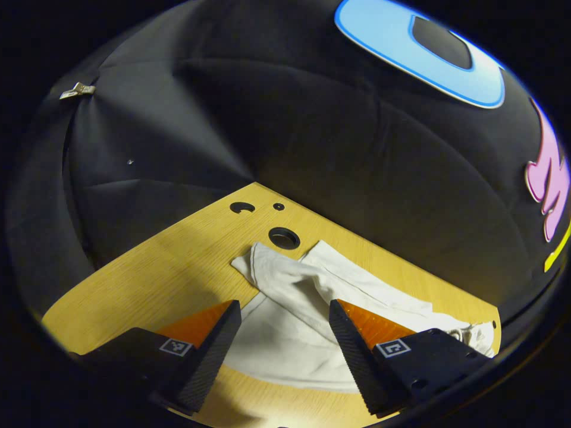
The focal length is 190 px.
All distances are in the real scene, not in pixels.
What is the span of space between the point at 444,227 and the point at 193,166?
0.55 m

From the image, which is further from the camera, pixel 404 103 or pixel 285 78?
pixel 285 78

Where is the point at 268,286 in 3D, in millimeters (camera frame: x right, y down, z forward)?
(-20, 96, 207)

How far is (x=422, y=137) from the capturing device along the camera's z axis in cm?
20.0

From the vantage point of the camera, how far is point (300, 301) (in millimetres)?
202

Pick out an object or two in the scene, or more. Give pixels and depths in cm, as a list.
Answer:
- trousers (288, 339): 15.6 cm
- bench (145, 285): 15.0 cm

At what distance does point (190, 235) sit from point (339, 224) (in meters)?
0.30

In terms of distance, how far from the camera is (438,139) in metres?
0.19

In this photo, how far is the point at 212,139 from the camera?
35.9 centimetres

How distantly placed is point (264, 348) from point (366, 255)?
280mm

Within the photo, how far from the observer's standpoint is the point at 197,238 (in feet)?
0.79

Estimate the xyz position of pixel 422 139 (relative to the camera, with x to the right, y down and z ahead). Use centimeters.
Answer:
(19.6, -12.3, 20.3)

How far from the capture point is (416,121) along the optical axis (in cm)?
18.9

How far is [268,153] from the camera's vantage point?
35.2cm

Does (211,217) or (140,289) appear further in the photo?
(211,217)

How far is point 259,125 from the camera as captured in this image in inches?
12.25

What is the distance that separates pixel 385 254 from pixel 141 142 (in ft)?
2.03

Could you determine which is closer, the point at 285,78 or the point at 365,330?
the point at 365,330
